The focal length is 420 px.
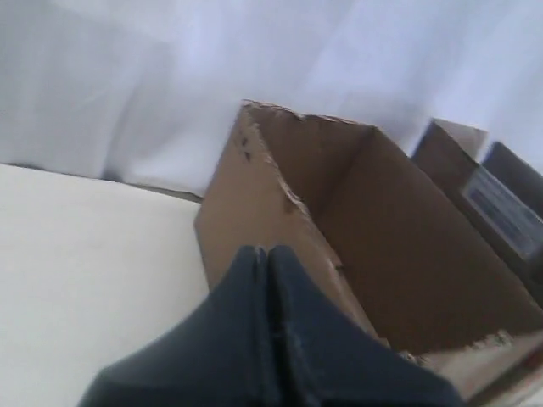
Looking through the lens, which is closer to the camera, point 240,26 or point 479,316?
point 479,316

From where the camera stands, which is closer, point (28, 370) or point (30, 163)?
point (28, 370)

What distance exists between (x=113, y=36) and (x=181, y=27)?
0.248ft

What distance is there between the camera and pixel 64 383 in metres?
0.376

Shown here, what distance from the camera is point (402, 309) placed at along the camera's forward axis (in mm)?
513

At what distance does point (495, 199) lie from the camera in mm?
443

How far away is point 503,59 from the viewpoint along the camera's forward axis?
24.54 inches

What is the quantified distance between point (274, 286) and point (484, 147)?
617 millimetres

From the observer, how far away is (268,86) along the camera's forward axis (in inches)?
21.96

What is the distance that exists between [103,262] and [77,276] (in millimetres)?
35

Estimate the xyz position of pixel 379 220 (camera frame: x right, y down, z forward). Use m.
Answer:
(0.147, 0.047, 0.558)

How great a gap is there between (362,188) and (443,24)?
0.244 metres

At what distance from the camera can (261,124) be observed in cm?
52.1

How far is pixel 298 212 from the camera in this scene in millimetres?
361

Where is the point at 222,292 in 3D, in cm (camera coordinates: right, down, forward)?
(-1.0, 2.3, 8.8)

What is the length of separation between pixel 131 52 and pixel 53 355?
32.9 centimetres

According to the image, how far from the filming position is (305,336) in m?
0.072

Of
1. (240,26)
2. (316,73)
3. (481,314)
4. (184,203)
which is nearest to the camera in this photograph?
(481,314)

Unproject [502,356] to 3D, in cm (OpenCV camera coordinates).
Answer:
(19.7, 14.6, 35.7)

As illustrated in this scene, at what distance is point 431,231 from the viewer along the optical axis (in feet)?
1.611

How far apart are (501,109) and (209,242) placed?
519mm

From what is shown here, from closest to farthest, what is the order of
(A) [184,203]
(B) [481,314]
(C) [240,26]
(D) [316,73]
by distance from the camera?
(B) [481,314]
(C) [240,26]
(D) [316,73]
(A) [184,203]

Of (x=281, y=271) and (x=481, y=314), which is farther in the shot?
(x=481, y=314)
